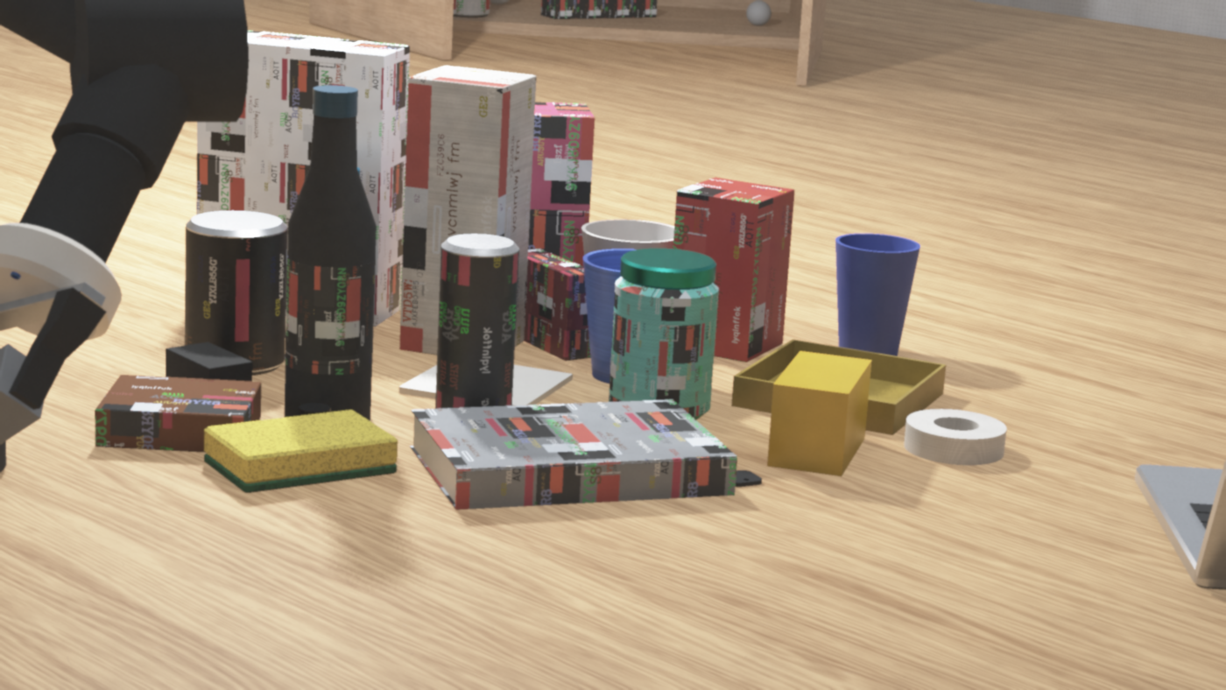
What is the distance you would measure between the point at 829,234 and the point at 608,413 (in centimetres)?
76.8

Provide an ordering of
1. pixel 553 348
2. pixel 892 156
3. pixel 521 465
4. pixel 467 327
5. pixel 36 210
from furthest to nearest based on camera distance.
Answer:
pixel 892 156, pixel 553 348, pixel 467 327, pixel 521 465, pixel 36 210

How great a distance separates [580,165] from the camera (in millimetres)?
1893

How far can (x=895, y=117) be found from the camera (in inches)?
118.41

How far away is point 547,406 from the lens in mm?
1587

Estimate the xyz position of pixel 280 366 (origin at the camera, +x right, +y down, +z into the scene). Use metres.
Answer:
(-0.249, 0.016, 1.740)

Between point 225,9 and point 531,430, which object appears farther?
point 531,430

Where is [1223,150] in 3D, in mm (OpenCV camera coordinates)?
(763, -244, 2909)

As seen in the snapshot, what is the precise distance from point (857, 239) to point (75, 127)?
854 millimetres

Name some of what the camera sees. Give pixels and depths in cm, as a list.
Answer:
- book (570,454): 148.9 cm
- can (237,285): 168.6 cm

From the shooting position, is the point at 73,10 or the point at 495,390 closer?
the point at 73,10

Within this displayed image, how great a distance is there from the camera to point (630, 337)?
1.639 m

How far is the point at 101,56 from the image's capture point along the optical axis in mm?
1165

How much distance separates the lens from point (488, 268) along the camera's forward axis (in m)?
1.559

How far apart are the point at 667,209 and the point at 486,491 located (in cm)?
95.2

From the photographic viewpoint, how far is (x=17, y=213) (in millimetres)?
2187

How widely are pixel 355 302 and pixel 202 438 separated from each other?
13.9 centimetres

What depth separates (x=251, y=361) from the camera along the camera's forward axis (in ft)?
5.592
